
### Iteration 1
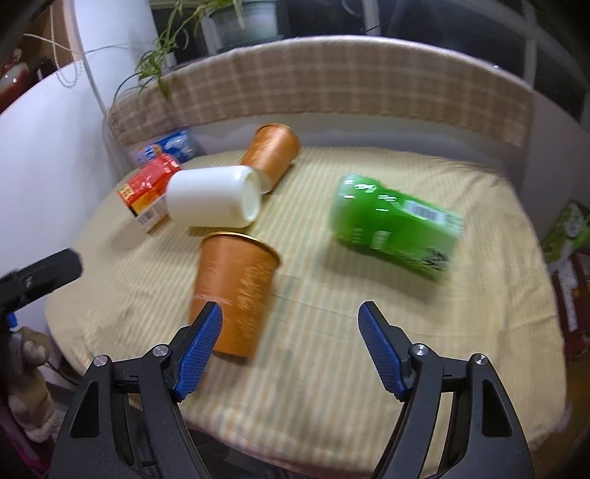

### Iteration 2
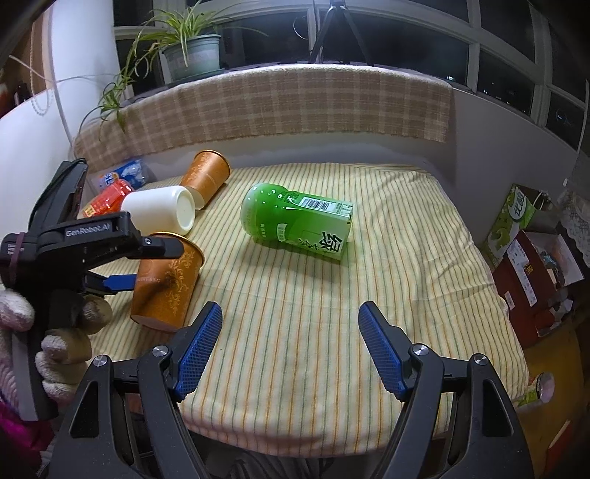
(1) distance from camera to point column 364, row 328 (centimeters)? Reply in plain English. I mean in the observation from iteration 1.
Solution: Its depth is about 10.4 cm.
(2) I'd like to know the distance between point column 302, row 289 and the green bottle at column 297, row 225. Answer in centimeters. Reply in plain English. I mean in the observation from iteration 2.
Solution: Close to 6.5 cm.
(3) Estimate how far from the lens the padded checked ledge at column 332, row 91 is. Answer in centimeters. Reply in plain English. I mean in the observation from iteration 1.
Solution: Close to 29.2 cm.
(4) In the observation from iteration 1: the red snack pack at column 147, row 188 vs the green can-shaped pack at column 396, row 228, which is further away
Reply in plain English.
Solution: The red snack pack, it's more distant.
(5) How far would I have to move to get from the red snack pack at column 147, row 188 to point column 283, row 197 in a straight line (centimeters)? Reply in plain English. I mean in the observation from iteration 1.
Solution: 18.4 cm or so.
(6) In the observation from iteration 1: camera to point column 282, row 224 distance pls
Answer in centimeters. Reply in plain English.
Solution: 25.8 cm or so.
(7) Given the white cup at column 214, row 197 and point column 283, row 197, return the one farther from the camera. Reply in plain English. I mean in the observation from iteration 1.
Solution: That's point column 283, row 197.
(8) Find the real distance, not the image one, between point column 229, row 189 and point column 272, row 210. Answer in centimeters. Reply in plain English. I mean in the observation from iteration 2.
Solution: About 17.2 cm, straight-line.
